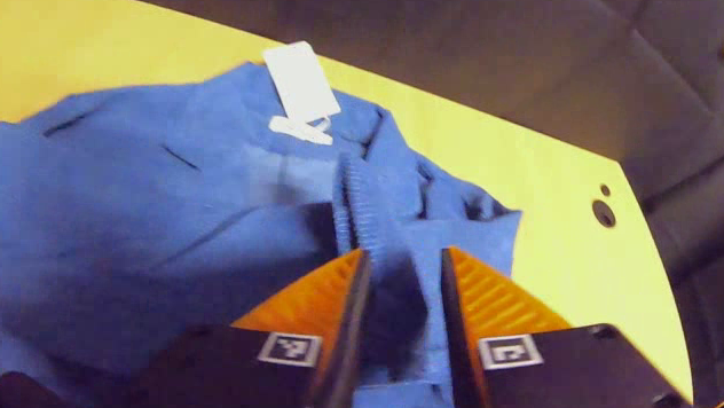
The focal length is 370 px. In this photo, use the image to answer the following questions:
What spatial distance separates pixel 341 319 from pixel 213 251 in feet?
0.56

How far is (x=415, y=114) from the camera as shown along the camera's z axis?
436mm

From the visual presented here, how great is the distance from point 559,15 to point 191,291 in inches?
17.72

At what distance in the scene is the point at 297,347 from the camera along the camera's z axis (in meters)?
0.09

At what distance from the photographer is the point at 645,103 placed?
16.97 inches

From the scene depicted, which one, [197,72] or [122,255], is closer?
[122,255]

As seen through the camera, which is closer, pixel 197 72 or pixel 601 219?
pixel 197 72

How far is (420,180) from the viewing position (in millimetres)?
371

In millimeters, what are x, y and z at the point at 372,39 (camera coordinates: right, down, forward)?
(9, -204, 366)

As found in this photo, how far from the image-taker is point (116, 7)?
0.31 m

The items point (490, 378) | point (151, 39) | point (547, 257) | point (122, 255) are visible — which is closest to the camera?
point (490, 378)

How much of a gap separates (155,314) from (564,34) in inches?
19.16

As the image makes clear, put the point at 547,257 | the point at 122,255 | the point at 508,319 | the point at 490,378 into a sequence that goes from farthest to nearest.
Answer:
the point at 547,257, the point at 122,255, the point at 508,319, the point at 490,378

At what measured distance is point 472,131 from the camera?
46.3 cm

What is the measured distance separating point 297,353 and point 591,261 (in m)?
0.49

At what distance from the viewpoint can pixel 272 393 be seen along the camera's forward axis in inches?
2.65

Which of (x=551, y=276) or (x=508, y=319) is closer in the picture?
(x=508, y=319)

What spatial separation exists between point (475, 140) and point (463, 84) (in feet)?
0.28

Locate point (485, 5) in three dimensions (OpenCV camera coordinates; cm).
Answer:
(12.7, -23.1, 31.2)

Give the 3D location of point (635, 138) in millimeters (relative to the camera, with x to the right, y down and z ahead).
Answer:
(489, -108, 517)

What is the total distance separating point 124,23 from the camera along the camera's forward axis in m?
0.32

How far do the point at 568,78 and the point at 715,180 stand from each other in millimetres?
583

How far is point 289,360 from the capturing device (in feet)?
0.26
